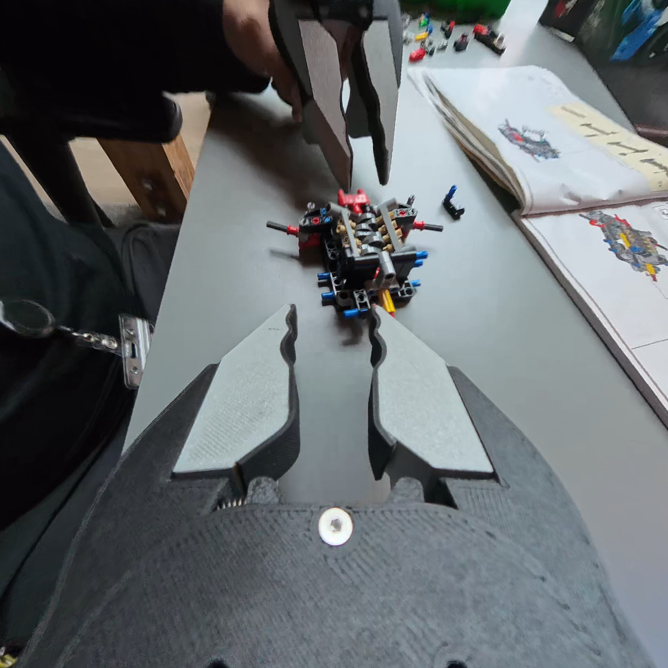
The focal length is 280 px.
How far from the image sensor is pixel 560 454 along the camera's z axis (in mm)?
160

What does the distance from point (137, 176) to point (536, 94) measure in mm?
1119

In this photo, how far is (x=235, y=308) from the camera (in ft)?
0.611

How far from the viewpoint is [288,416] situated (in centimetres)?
7.5

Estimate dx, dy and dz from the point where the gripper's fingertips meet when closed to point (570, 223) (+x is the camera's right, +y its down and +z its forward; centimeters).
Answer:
(20.6, -8.2, 9.0)

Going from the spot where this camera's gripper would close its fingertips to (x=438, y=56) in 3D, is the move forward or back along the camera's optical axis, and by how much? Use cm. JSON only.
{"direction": "forward", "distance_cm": 22.3}

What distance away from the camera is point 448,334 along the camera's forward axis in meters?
0.190

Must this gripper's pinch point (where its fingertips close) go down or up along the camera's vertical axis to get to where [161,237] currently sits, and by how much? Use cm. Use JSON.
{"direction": "up", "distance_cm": 10.5}

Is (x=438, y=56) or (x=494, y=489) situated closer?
(x=494, y=489)

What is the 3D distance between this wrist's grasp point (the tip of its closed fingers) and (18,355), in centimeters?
18.9

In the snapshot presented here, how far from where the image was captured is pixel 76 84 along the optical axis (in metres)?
0.265

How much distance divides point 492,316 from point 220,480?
19.9 cm

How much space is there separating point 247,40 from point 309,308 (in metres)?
0.221

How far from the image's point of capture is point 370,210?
197 mm

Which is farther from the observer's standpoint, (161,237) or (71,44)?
(161,237)

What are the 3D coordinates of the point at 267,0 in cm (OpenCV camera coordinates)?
(-4.9, -24.6, 20.6)

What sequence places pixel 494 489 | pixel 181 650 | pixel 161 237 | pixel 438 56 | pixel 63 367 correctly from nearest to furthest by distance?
pixel 181 650
pixel 494 489
pixel 63 367
pixel 161 237
pixel 438 56

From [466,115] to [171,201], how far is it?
107.5 centimetres

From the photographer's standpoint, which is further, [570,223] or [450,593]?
[570,223]

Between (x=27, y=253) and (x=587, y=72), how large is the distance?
667mm

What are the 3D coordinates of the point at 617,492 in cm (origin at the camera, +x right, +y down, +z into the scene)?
(15.5, 8.7, 15.3)

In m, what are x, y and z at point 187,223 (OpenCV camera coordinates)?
(-0.112, -0.084, 0.215)

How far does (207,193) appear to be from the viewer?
0.230 meters

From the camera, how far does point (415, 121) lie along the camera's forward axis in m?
0.302

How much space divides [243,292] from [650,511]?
10.46 inches

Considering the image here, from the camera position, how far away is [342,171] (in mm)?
215

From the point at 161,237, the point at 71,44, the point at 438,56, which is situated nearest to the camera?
the point at 71,44
